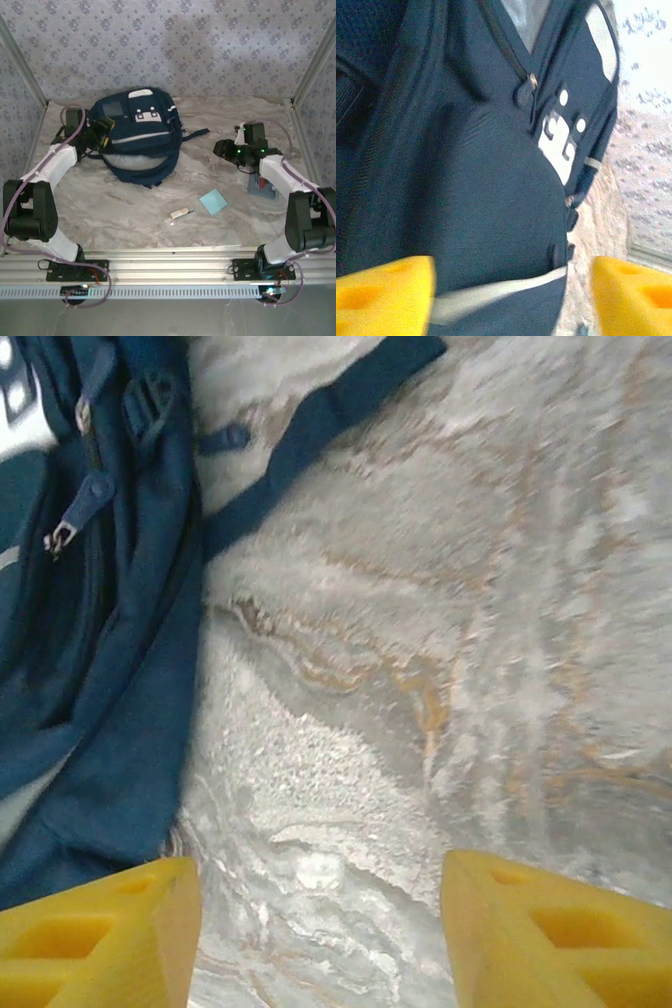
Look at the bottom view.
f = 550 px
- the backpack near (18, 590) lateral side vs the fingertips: Left
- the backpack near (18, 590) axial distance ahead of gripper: 6.7in
